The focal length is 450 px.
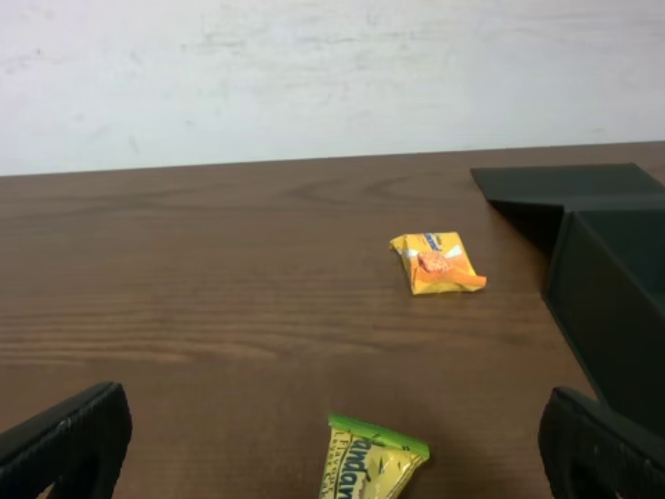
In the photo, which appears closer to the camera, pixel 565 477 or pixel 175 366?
pixel 565 477

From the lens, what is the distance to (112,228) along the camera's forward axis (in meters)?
0.482

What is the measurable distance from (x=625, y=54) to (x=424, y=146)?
0.266 m

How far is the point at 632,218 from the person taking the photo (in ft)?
1.035

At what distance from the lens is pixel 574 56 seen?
0.557 m

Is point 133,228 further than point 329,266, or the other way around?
point 133,228

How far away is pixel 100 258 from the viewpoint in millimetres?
433

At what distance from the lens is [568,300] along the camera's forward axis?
319mm

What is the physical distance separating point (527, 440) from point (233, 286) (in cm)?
24.8

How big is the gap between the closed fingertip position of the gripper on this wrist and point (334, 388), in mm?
206

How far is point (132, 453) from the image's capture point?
260 mm

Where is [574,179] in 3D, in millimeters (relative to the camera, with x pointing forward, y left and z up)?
(520, -280, 81)

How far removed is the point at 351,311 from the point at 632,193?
13.95 inches

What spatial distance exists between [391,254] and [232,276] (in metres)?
0.145

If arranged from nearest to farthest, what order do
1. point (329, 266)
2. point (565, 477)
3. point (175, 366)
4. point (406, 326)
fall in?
point (565, 477), point (175, 366), point (406, 326), point (329, 266)

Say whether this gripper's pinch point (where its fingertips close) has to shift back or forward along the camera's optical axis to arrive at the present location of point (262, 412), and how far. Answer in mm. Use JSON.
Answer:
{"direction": "forward", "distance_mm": 185}

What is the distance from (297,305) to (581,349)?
0.206 metres

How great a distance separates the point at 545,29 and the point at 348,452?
549 millimetres

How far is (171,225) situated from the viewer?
0.479m

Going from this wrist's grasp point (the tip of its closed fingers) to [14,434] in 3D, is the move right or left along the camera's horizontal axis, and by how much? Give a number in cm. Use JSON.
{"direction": "left", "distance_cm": 4.8}

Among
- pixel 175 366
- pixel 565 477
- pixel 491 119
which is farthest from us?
pixel 491 119

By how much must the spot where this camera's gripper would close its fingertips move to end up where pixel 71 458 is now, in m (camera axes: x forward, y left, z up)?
(-0.018, 0.044, -0.002)

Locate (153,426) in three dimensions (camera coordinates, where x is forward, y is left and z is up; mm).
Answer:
(275, 110, -109)

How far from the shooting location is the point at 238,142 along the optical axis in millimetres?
625

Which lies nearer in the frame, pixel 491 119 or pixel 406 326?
pixel 406 326

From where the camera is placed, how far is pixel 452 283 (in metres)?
0.357

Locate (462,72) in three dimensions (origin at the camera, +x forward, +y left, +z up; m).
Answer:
(0.571, -0.165, 0.225)
